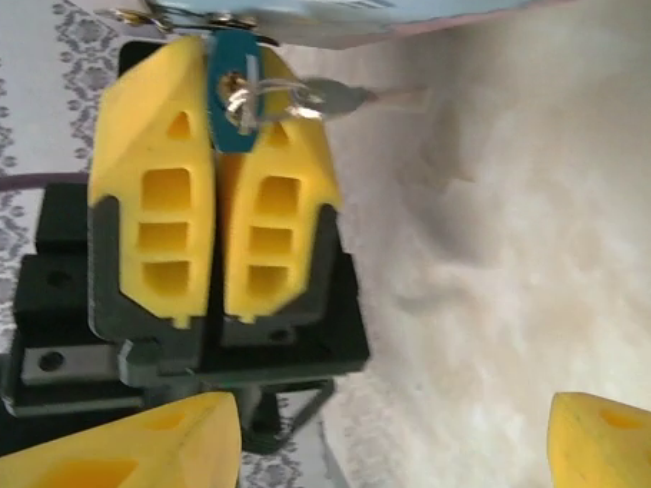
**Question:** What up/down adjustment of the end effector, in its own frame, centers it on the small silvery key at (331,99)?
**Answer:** Up 40 mm

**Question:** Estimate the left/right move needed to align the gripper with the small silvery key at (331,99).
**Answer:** Left 13 mm

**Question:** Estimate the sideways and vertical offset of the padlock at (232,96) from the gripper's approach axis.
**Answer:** Left 32 mm, up 44 mm

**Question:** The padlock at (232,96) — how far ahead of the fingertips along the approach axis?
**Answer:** 42 mm

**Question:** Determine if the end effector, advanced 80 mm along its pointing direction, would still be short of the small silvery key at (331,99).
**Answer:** No

